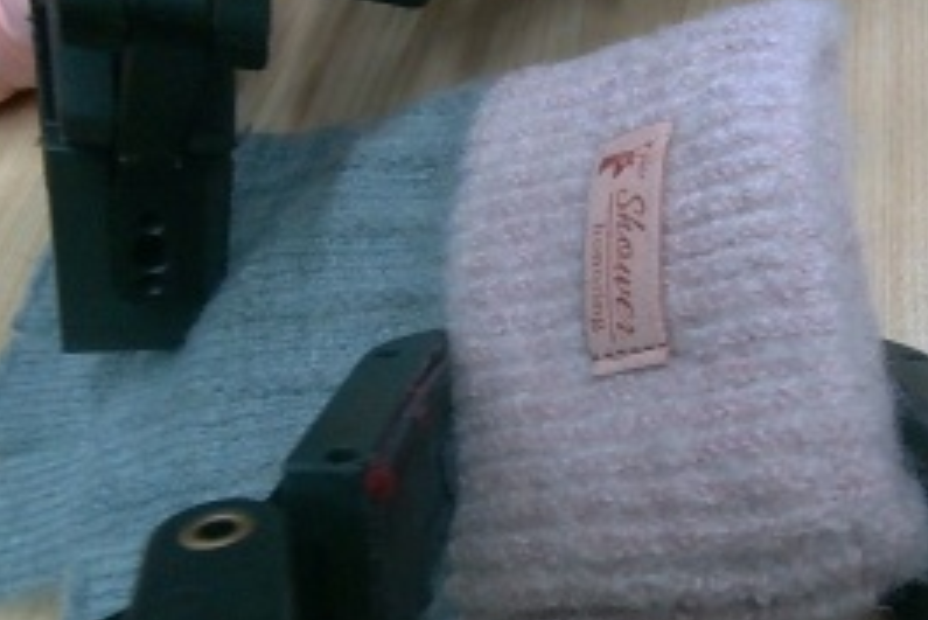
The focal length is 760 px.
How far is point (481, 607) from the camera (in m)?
0.083
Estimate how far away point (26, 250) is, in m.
0.182
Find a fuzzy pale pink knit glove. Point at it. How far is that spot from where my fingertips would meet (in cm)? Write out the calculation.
Where the fingertips would meet: pixel (635, 419), depth ≈ 11.4 cm
Fuzzy pale pink knit glove: pixel (691, 513), depth ≈ 7.5 cm
Forward = object depth - fingertip depth = 7.5 - 11.4 = -3.9 cm
Right of the fingertips ≈ 0.2 cm
Down from the fingertips ≈ 0.7 cm
Distance = sqrt(forward^2 + right^2 + down^2) = sqrt((-3.9)^2 + 0.2^2 + 0.7^2) = 4.0 cm
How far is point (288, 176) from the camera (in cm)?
14.3
